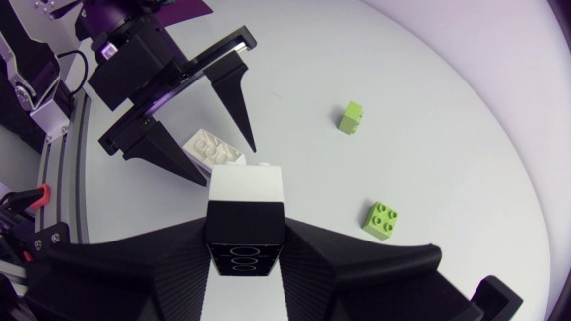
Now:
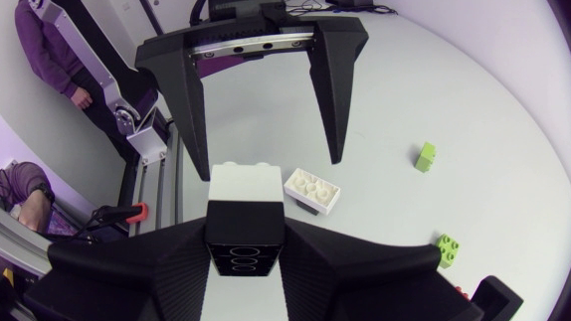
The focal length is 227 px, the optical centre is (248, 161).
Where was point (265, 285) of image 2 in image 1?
hidden
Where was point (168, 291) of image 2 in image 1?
on the gripper
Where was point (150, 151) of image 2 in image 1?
[53, 127]
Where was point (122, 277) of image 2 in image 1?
on the gripper
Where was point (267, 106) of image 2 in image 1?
hidden
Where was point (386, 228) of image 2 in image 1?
[306, 196]
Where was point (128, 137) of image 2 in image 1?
[31, 114]
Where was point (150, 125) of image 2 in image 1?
[51, 98]
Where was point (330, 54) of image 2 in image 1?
moved
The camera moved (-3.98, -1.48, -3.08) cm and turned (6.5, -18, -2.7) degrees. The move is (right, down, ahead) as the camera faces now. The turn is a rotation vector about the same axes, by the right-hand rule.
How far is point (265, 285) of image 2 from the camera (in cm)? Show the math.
Match in image 1: hidden, so can't triangulate
Depth by eye ≈ 24.4 cm
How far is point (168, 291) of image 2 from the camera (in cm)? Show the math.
Match in image 1: it moves with the camera, so can't triangulate
Depth by eye ≈ 4.7 cm
